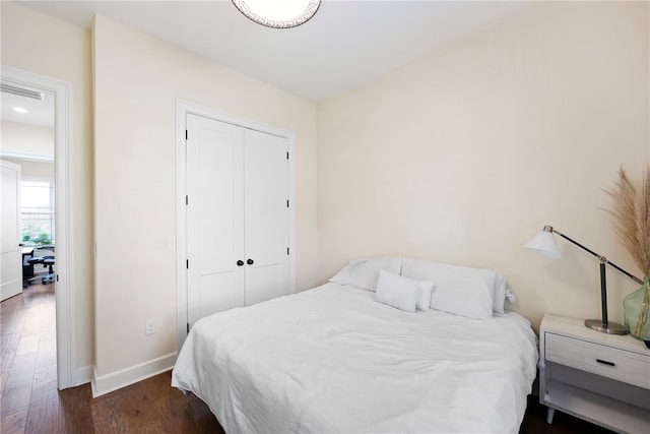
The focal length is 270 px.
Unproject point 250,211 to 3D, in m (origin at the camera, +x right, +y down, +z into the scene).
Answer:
(-0.80, -0.05, 2.86)

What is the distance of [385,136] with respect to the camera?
2777 millimetres

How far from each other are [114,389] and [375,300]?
2096 millimetres

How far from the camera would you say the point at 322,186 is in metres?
3.45

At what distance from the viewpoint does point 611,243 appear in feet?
5.42

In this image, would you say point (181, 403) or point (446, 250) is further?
point (446, 250)

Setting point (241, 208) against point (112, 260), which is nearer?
point (112, 260)

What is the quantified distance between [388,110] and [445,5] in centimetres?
97

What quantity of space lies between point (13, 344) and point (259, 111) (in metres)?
3.43

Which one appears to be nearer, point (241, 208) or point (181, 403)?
point (181, 403)

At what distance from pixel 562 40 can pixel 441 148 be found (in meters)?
1.00

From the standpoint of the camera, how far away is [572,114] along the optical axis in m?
1.78

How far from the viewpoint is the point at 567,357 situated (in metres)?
1.53

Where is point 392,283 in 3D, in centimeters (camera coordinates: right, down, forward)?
(54, 53, 215)

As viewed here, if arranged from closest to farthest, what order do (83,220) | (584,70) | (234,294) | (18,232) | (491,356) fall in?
(491,356)
(584,70)
(83,220)
(234,294)
(18,232)

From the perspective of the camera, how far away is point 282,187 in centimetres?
317

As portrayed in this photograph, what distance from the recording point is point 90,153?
2.10 metres

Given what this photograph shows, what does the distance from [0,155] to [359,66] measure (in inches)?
222

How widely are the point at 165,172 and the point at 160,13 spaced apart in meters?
1.17

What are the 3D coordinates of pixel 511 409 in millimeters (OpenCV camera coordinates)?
(729, 751, 1043)

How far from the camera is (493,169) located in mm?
2105

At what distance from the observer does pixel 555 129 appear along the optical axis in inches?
72.4

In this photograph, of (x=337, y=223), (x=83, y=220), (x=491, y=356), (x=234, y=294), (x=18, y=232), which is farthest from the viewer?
(x=18, y=232)
